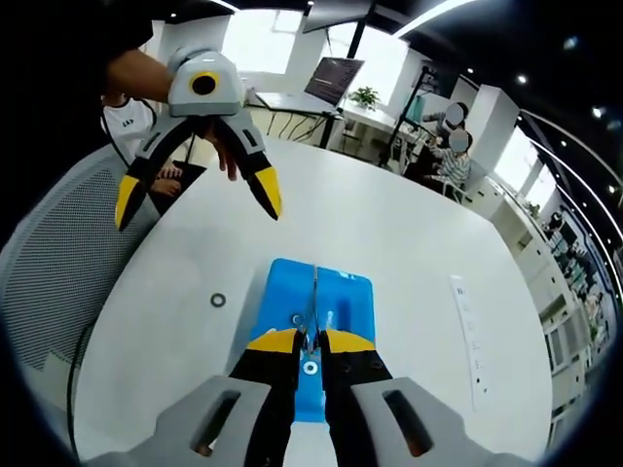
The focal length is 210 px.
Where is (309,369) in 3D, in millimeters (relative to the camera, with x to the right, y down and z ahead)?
(-4, 145, 194)

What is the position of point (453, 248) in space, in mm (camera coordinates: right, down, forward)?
(374, 28, 457)

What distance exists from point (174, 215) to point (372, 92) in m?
3.191

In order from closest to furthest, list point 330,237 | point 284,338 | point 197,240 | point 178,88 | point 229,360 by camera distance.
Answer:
point 284,338, point 178,88, point 229,360, point 197,240, point 330,237

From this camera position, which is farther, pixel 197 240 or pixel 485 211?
pixel 485 211

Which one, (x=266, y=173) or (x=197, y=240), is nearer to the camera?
(x=266, y=173)

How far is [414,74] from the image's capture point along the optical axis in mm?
2676

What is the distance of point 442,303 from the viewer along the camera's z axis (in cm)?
31.6

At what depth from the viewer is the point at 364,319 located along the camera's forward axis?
21.9 centimetres

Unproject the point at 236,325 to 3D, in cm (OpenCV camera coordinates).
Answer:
(-8.9, 10.2, 21.3)

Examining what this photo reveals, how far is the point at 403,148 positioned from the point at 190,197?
2221 mm

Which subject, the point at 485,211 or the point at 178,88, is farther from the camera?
the point at 485,211

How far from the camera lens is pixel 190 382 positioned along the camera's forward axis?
0.482 ft

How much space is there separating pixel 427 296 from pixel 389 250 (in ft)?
0.381

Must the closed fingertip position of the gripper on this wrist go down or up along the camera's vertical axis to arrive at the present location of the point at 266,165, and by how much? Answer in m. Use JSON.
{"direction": "up", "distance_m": 0.131}

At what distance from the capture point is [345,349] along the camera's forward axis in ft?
0.274

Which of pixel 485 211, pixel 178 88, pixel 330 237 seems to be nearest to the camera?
pixel 178 88

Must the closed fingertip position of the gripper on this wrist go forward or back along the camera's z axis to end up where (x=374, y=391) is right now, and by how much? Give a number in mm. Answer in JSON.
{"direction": "back", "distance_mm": 74}

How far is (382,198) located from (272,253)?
35.1 centimetres

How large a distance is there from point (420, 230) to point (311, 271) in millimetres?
359

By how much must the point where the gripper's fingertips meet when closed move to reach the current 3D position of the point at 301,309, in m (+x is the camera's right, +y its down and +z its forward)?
(-0.019, 0.029, 0.123)

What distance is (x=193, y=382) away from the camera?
0.148m

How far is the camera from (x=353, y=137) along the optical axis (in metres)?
3.060

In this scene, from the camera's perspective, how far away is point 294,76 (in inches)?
124.00

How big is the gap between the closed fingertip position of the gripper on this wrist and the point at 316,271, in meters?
0.114

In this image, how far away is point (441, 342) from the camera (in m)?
0.255

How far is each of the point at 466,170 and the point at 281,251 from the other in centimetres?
223.6
